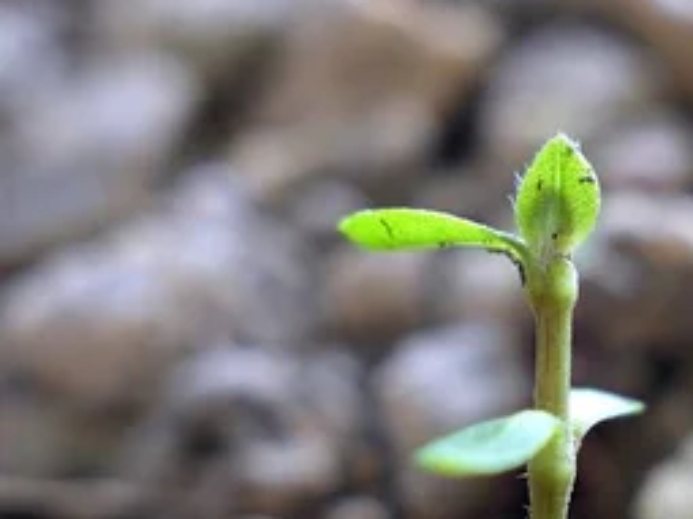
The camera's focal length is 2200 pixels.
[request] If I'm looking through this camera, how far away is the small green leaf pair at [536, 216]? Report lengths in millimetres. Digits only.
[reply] 133
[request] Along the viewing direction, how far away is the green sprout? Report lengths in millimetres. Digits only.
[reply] 133
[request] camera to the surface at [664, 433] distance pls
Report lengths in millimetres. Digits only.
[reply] 201
